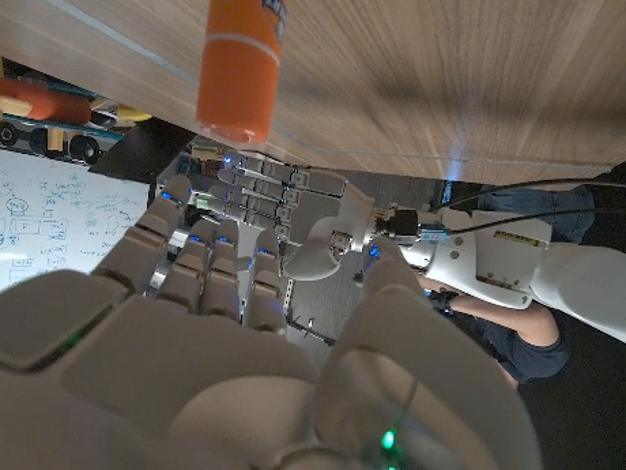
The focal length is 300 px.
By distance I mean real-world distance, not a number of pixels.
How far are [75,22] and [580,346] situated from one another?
2028mm

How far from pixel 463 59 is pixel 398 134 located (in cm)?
21.5

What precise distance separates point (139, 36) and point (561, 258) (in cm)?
45.8

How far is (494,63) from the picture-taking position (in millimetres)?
245

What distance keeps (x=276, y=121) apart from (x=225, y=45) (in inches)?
16.16

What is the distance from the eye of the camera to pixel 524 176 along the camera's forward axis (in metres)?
0.596

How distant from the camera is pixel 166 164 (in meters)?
0.655

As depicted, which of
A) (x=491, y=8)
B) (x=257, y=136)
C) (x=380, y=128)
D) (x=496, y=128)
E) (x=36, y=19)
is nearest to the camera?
(x=257, y=136)

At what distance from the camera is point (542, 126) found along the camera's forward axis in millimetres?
352

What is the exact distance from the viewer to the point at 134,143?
73.8 cm

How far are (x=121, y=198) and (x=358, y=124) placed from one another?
1888mm

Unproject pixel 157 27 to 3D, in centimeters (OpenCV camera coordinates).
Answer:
(-13.8, -16.8, 25.5)

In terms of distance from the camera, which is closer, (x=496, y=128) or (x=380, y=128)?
(x=496, y=128)

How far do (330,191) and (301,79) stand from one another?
119mm

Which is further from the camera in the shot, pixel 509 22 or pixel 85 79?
pixel 85 79

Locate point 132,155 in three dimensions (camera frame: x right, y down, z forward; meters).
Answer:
(-0.447, -0.180, 0.704)

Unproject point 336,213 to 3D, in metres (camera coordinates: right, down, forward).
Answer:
(0.027, -0.024, 0.373)

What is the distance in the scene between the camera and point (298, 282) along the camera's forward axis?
2079 mm

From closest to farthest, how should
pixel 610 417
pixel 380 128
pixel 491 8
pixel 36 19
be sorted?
1. pixel 491 8
2. pixel 36 19
3. pixel 380 128
4. pixel 610 417

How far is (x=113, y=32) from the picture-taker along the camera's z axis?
0.272 metres

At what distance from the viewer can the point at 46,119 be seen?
53.7cm

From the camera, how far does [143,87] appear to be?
42.2 centimetres

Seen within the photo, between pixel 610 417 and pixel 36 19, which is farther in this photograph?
pixel 610 417
